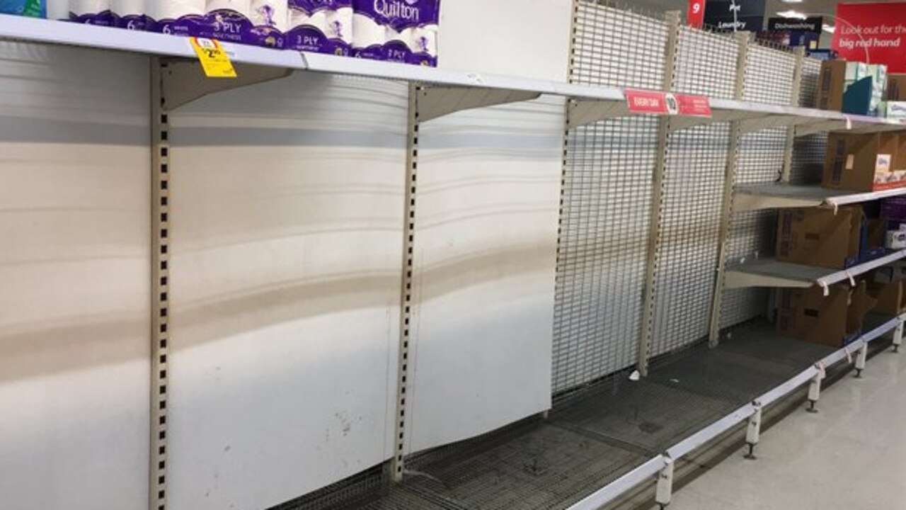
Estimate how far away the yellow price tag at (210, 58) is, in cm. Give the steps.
Opposite edges: (189, 39), (237, 76)
Real span ≈ 10.2 cm
Span in the image = √((237 - 189)² + (76 - 39)²) = 61 px
Focal length ≈ 770 px
Distance from the camera = focal length · real span / span in the image = 770 · 10.2 / 61 = 128.8 cm
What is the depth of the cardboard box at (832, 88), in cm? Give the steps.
Opposite edges: (834, 59), (829, 110)
Real span ≈ 32.4 cm
Span in the image = √((834 - 829)² + (110 - 59)²) = 51 px
Distance from the camera = focal length · real span / span in the image = 770 · 32.4 / 51 = 489.2 cm
